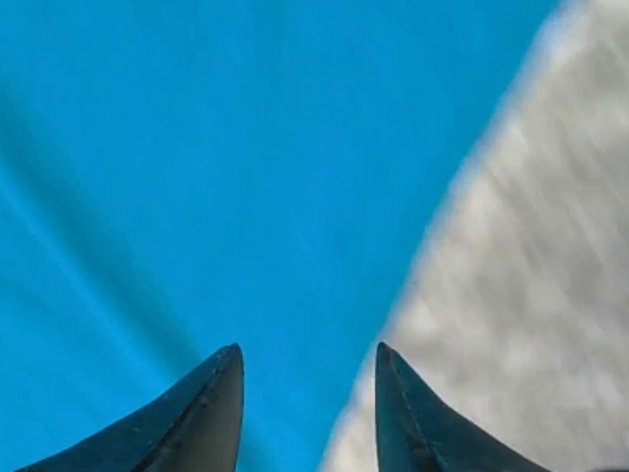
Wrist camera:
Query: i need the depth for the spot at pixel (556, 412)
(1) 25.1 centimeters
(2) 51.3 centimeters
Result: 1
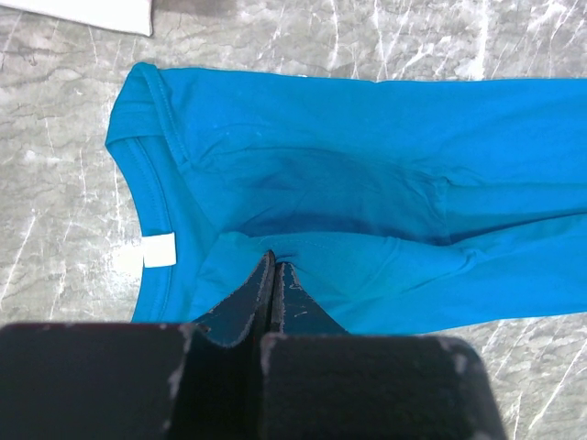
Query: i need the depth for the spot at pixel (356, 224)
(1) 18.7 centimeters
(2) 29.7 centimeters
(3) 11.8 centimeters
Result: 2
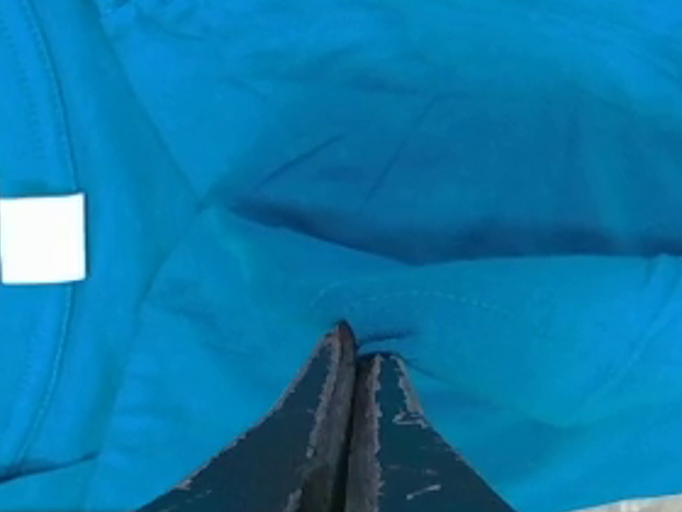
Query: i need the depth for the spot at pixel (449, 237)
(1) 15.1 centimeters
(2) 30.0 centimeters
(3) 7.6 centimeters
Result: 2
